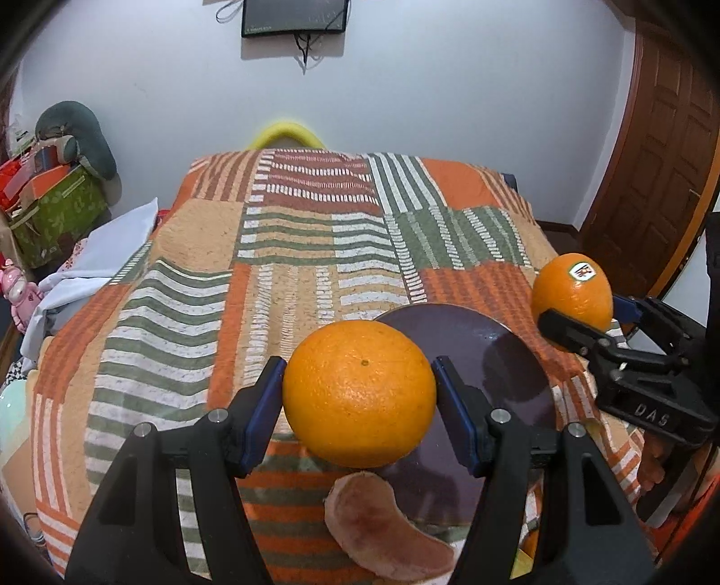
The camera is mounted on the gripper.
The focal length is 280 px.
### What's the z-distance of the dark purple plate located at (508, 360) from the camera?
A. 40.5 centimetres
B. 22.6 centimetres
C. 129.7 centimetres
D. 72.5 centimetres
B

### Given 60 centimetres, is the surface at (572, 161) nearer the camera than that?
A. No
B. Yes
A

### By what amount is the surface at (320, 500) deeper than the surface at (387, 405)?
A. 5.6 centimetres
B. 3.4 centimetres
C. 9.2 centimetres
D. 2.1 centimetres
A

### Which one is farther, camera-wise: the surface at (321, 371) or the surface at (402, 99)?
A. the surface at (402, 99)
B. the surface at (321, 371)
A

### How far is the surface at (505, 75) from me, looking through this camera?
A. 136.3 centimetres
B. 60.6 centimetres
C. 90.9 centimetres
C

### What's the depth of the surface at (357, 463) in this frame?
A. 4.1 centimetres
B. 18.7 centimetres
C. 8.8 centimetres
D. 39.9 centimetres
C

